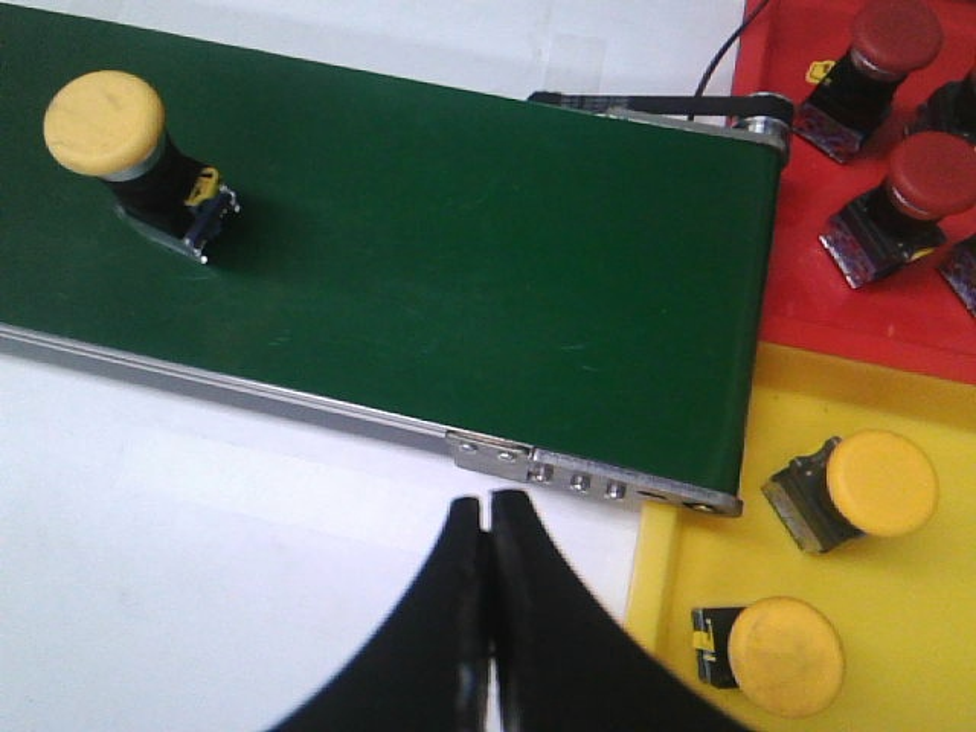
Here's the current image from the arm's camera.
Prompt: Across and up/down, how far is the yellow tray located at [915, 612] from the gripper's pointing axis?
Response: Right: 18.1 cm, down: 14.9 cm.

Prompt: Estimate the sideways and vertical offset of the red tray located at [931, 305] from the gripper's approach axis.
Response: Right: 21.1 cm, down: 3.8 cm.

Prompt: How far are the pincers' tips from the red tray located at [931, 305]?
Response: About 33.1 cm.

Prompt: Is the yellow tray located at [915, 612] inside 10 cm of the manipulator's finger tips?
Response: No.

